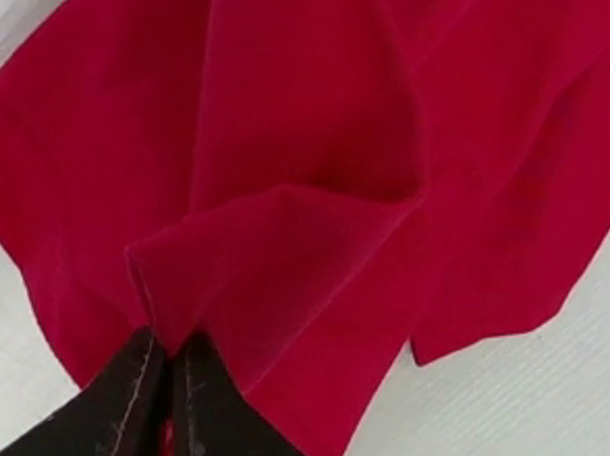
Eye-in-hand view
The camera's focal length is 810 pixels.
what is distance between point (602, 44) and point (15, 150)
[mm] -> Looks like 150 mm.
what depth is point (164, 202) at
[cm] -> It's 20 cm away.
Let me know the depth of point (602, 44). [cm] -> Estimated at 22 cm.
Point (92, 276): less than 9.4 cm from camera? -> No
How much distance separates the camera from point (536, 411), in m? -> It's about 0.28 m away.
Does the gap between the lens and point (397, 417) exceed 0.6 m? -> No
